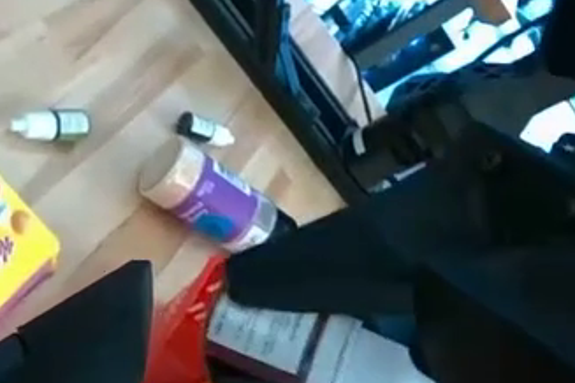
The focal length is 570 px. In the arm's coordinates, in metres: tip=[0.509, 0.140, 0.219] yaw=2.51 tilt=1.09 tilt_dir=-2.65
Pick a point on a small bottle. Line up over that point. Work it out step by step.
Small bottle: pixel (310, 352)
Spot straight below the gripper: (272, 298)
Error right in the picture ≈ 0.010 m
Error up in the picture ≈ -0.009 m
Picture right, in the arm's axes = (cos(yaw), sin(yaw)) = (cos(2.51), sin(2.51)) = (-0.807, 0.590)
Picture up, in the arm's axes = (-sin(yaw), cos(yaw)) = (-0.590, -0.807)
Move = error right × picture right + error up × picture up = 0.010 × (-0.807, 0.590) + (-0.009) × (-0.590, -0.807) = (-0.003, 0.013) m
New position = tip + move = (0.509, 0.140) + (-0.003, 0.013) = (0.506, 0.153) m
Distance to move = √((-0.003)² + 0.013²) = 0.013 m
Lined up before moving (within 0.02 m)? 0.013 < 0.02, so yes
